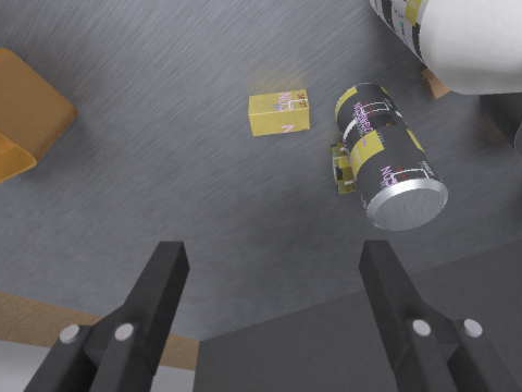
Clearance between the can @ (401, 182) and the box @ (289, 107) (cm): 3 cm
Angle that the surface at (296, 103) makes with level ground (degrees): 89 deg
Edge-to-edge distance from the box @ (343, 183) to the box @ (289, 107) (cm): 5 cm
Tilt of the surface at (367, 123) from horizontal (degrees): 90 deg
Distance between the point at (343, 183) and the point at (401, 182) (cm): 15 cm
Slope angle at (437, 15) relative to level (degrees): 89 deg
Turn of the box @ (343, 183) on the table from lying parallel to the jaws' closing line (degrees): 76 deg
